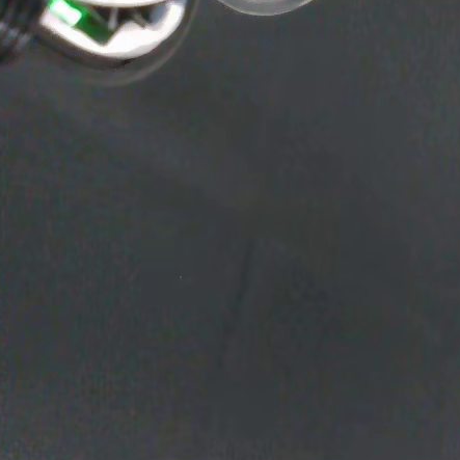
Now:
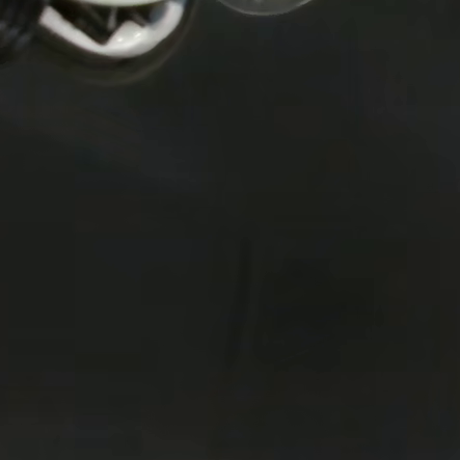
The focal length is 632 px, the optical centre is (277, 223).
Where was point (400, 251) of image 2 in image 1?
[402, 270]
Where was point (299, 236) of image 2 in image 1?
[302, 241]
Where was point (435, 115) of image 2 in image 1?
[448, 137]
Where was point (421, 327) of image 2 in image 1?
[417, 350]
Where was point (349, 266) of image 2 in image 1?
[350, 278]
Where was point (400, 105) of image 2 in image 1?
[414, 122]
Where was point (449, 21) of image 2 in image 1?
out of view
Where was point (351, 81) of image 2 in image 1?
[368, 92]
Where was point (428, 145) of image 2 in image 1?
[439, 166]
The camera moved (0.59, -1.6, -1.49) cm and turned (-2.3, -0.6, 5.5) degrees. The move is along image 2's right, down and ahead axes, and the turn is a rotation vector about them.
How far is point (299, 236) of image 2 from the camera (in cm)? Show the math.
In image 1: (302, 241)
Lens distortion: small
With the camera's turn undone = (302, 241) rotated by (2.3, 0.6, -5.5) degrees = (309, 213)
Shift in y = 213 - 236 = -23 px
Pixels from centre = 213 - 223 = -10 px
Depth = (focal length * move down - pixels from centre * move ahead) / shift = (632 * (-1.6) - (-10) * (-1.49)) / (-23) = (-1011.2 - 14.9) / (-23) = -1026.1 / (-23) = 44.6 cm
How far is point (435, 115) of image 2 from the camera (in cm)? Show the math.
In image 1: (448, 137)
Lens distortion: small
With the camera's turn undone = (448, 137) rotated by (2.3, 0.6, -5.5) degrees = (446, 94)
Shift in y = 94 - 115 = -21 px
Pixels from centre = 94 - 223 = -129 px
Depth = (focal length * move down - pixels from centre * move ahead) / shift = (632 * (-1.6) - (-129) * (-1.49)) / (-21) = (-1011.2 - 192.21) / (-21) = -1203.41 / (-21) = 57.3 cm
